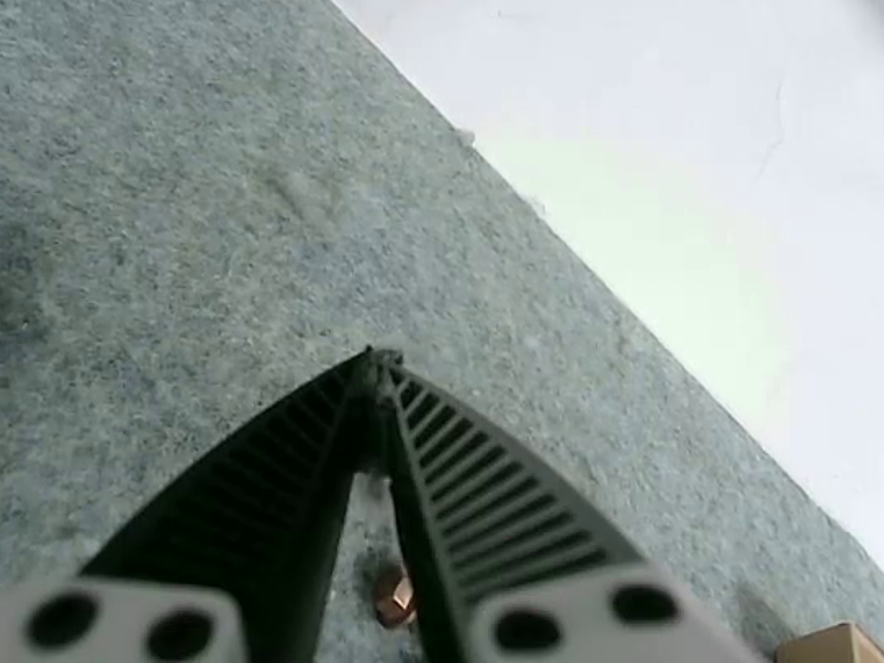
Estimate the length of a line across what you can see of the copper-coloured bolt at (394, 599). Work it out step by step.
Physical span: about 2.0 cm
Edges: (389, 565), (398, 625)
Span in the image = sqrt((398 - 389)^2 + (625 - 565)^2) = 61 px
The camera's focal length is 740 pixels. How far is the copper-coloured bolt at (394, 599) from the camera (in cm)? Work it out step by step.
Distance = focal length * physical span / span in the image = 740 * 2.0 / 61 = 24.3 cm
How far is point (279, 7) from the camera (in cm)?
39.1
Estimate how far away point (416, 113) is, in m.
0.429
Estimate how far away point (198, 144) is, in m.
0.291
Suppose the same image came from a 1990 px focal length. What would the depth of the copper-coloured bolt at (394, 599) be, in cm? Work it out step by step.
Distance = focal length * physical span / span in the image = 1990 * 2.0 / 61 = 65.2 cm
